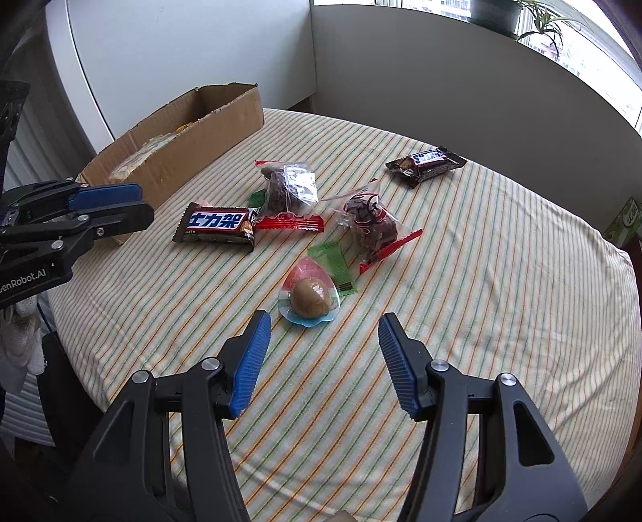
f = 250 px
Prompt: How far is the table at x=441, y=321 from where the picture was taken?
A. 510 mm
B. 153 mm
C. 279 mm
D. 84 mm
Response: B

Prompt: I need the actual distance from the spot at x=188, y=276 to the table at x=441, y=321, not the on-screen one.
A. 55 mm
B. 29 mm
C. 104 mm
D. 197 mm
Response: D

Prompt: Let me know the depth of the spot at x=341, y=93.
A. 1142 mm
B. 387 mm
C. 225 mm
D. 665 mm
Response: D

